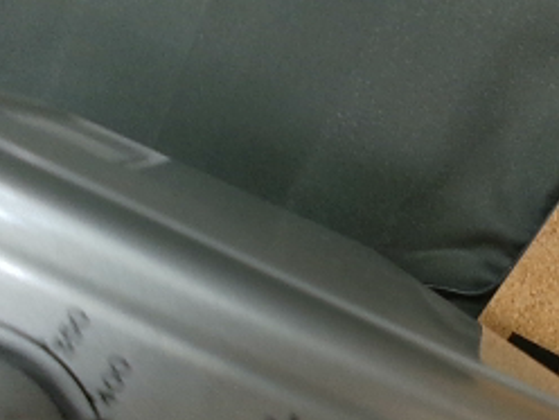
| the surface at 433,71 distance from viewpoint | 33.5 centimeters |
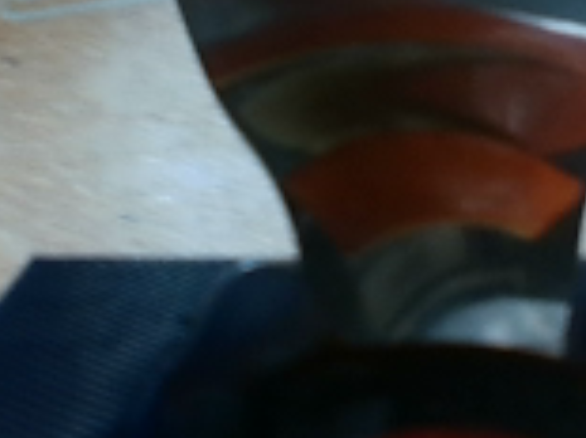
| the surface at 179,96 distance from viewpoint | 26.5 centimeters |
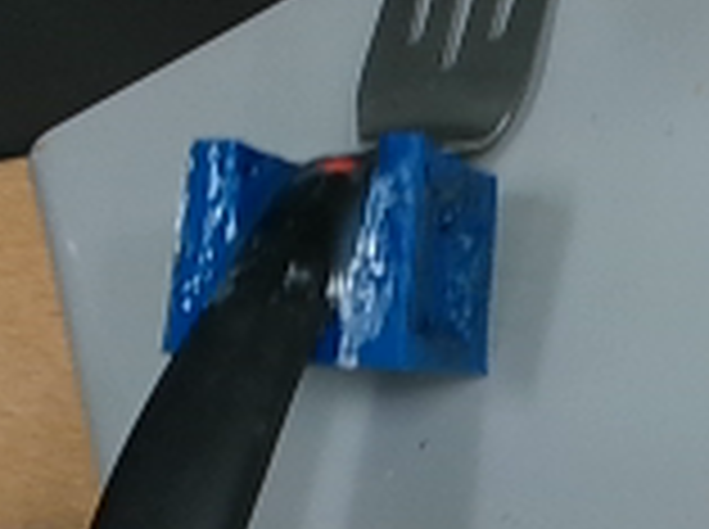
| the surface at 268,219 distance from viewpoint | 25.9 centimeters |
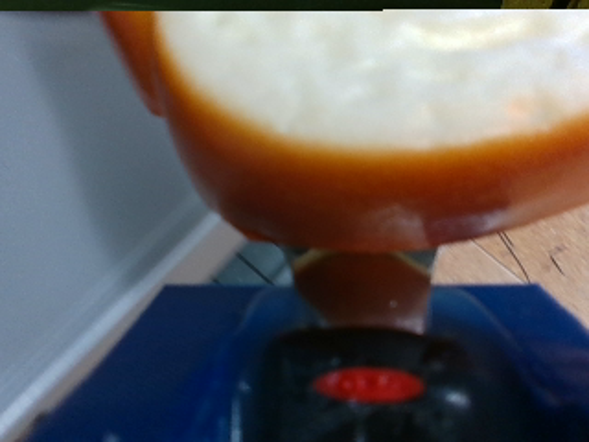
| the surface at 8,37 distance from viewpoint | 21.4 centimeters |
